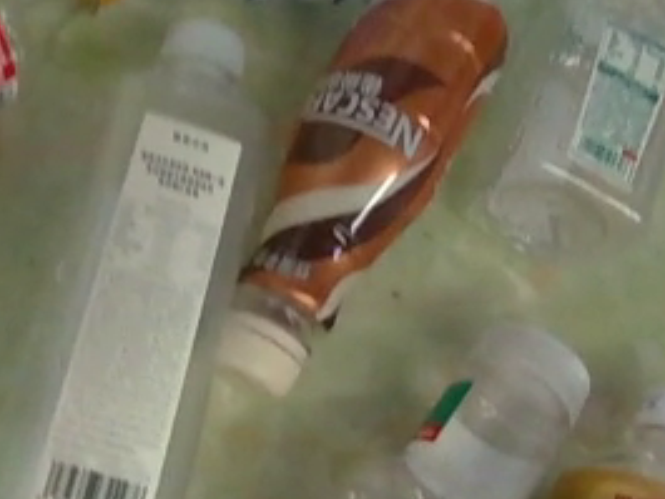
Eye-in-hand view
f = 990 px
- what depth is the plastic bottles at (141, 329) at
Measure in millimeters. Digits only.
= 283
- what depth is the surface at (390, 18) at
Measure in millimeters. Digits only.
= 357
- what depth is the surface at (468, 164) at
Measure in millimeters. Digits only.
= 408
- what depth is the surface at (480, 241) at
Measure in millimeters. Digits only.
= 407
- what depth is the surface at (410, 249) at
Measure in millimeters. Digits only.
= 394
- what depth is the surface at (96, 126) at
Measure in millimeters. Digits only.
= 362
